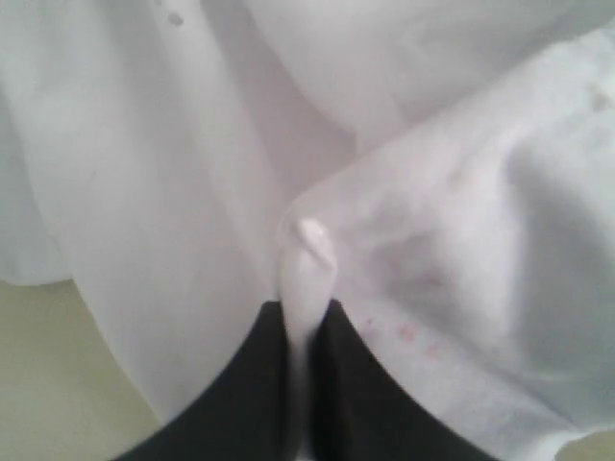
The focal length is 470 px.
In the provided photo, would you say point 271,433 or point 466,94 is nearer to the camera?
point 271,433

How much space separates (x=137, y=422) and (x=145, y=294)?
0.06 m

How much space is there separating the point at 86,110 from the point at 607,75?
189 millimetres

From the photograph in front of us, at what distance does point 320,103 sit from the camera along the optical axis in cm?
17.1

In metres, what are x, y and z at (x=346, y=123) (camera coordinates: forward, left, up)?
(0.168, -0.014, 0.031)

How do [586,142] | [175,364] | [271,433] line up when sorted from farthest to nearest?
[175,364] > [586,142] > [271,433]

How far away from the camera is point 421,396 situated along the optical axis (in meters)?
0.15

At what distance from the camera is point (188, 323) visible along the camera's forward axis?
0.630 feet

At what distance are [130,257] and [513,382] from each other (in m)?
0.15

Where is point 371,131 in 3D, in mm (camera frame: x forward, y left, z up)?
(164, -23, 27)

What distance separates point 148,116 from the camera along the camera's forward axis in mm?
193

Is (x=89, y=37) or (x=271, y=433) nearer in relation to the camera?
(x=271, y=433)

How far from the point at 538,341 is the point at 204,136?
0.451ft

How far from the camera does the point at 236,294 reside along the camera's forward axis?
18.5cm

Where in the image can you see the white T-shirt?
[308, 259]

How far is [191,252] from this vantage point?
0.632 feet

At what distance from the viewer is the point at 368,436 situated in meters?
0.07

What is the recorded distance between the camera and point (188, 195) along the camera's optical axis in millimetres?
192
